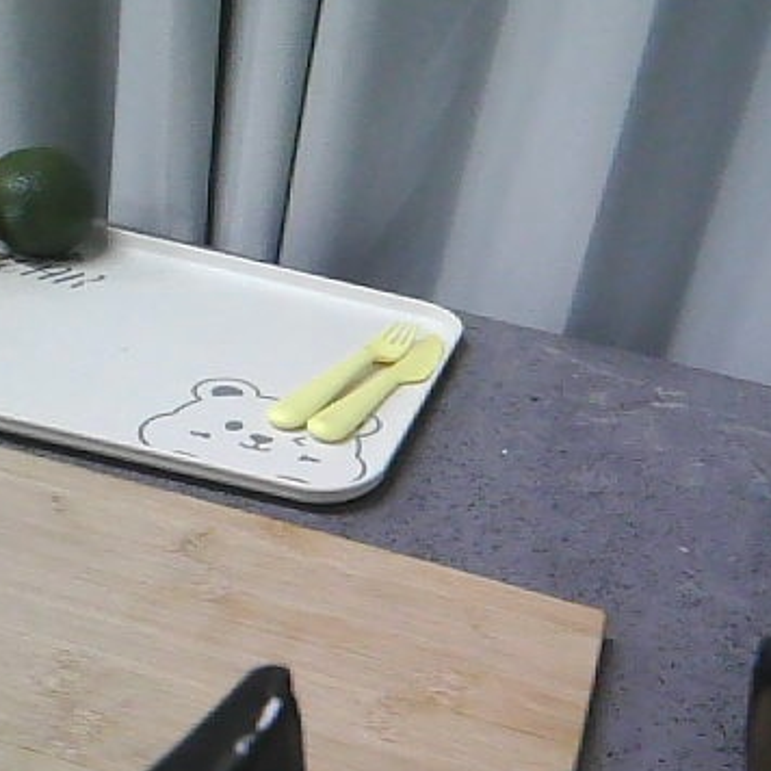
<question>How far away from the fingertips is the cutting board near (31, 633)? Answer in millimetres. A rough figure will do. Tell me briefly.</question>
<answer>Looks like 313 mm.</answer>
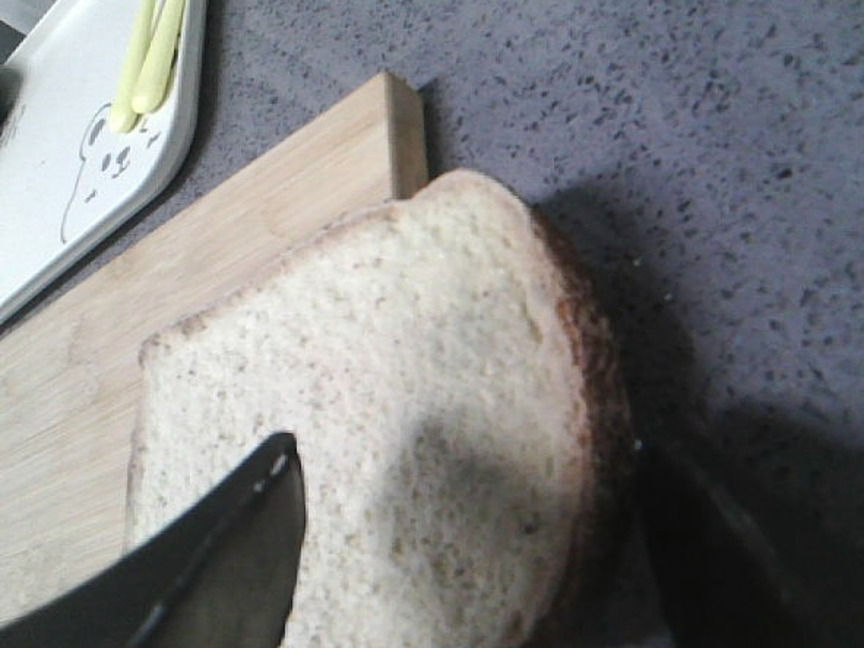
<question>How far away from the fingertips is the cutting board near (69, 369)? Answer in millimetres. A rough figure will do. Tell me briefly.</question>
<answer>Looks like 228 mm.</answer>
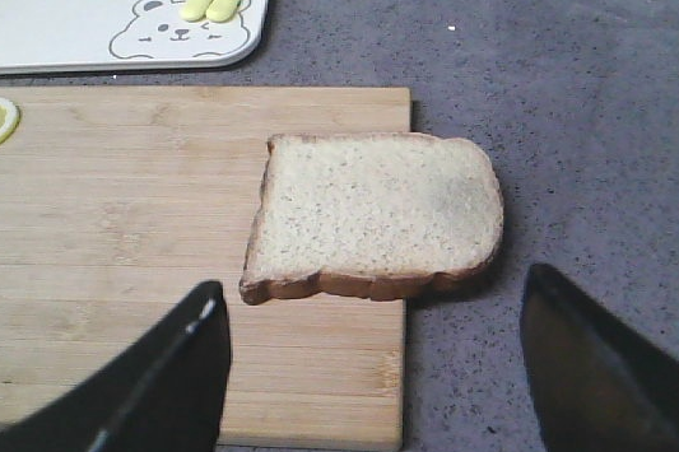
<question>How far away from the fingertips is the bread? Answer in millimetres. A rough figure will do. Tell me briefly.</question>
<answer>Looks like 226 mm.</answer>
